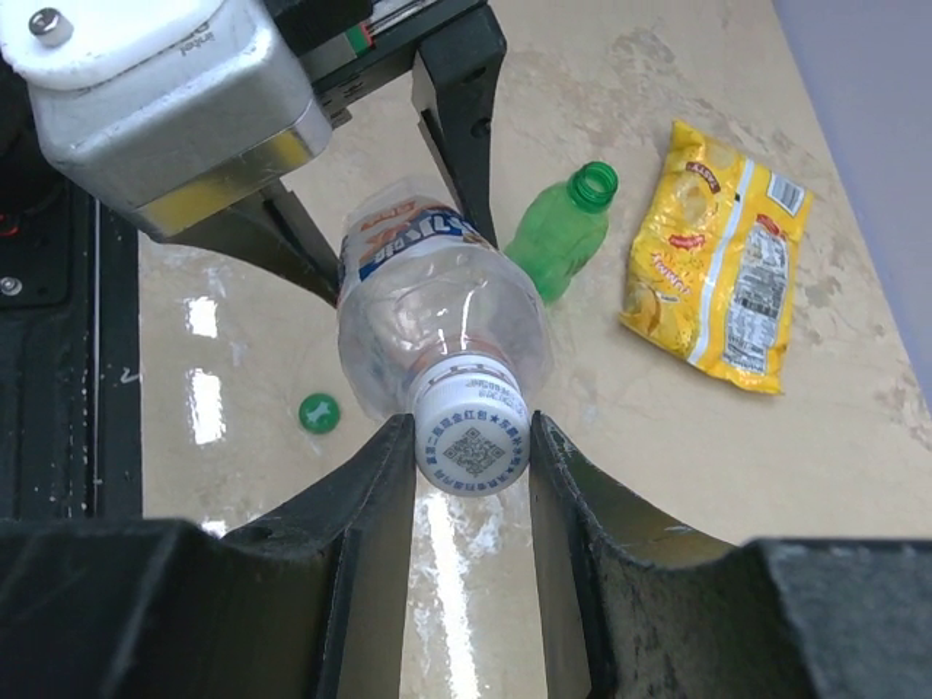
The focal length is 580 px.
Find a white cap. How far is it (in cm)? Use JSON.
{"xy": [471, 411], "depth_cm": 14.0}
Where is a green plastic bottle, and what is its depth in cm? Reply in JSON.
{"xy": [564, 226], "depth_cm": 39.0}
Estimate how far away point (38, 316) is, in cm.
41.6
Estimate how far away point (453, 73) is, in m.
0.147
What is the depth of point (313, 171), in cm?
49.9
